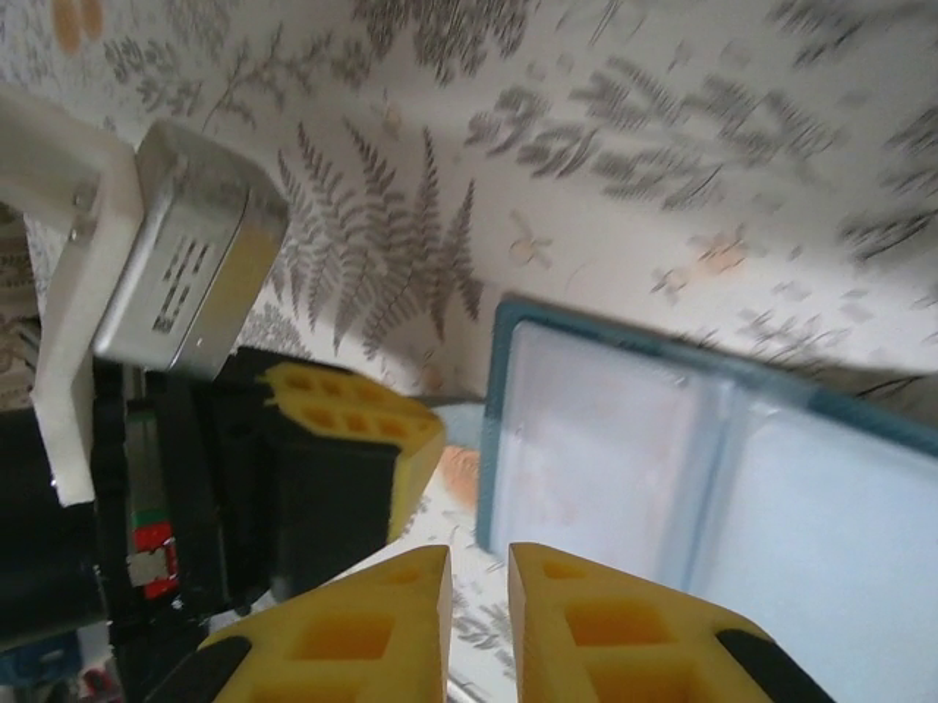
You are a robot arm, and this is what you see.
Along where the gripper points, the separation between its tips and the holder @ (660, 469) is 6.8 cm.
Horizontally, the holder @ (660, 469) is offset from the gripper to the right.
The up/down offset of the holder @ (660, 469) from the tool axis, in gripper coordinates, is 3.1 cm down.
